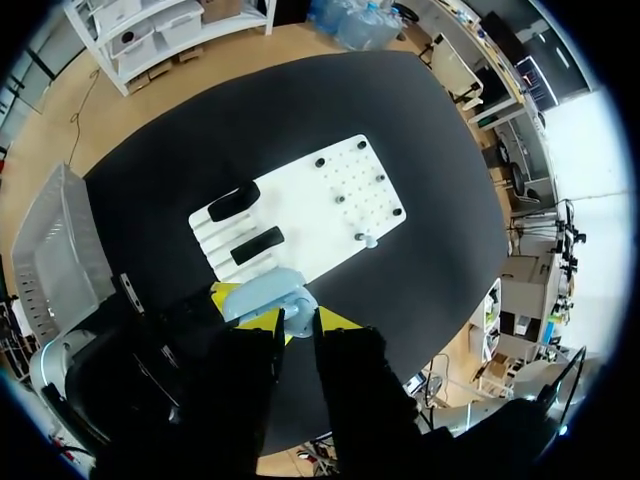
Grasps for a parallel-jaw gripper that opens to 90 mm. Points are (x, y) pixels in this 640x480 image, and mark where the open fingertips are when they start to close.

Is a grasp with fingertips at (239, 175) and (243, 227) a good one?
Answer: Yes

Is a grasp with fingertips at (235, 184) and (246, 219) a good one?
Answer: Yes

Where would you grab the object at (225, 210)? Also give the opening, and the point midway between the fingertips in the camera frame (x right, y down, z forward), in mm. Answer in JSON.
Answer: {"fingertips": [[227, 188], [243, 221]], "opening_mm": 49, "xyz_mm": [-92, -37, 257]}

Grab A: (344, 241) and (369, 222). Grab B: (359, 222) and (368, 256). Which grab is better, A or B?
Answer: B

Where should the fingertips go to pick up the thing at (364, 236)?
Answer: [[352, 246], [371, 233]]

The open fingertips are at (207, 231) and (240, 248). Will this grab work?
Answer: No

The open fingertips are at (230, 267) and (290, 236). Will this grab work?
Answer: Yes

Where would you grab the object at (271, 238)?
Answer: [[249, 230], [264, 260]]

